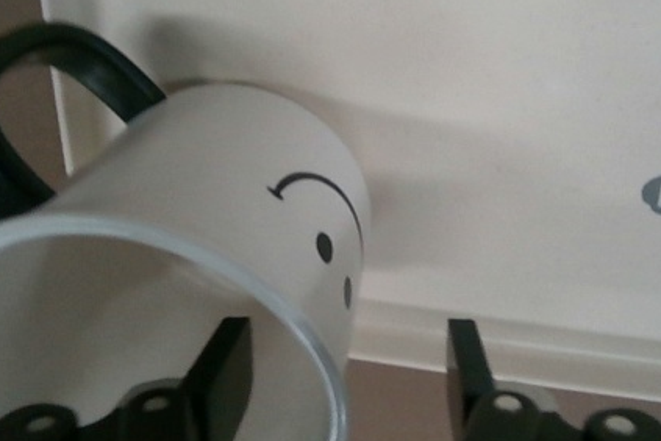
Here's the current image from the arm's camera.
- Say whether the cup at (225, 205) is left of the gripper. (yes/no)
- yes
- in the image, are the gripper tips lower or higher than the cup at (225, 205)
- lower
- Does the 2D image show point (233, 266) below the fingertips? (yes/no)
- no
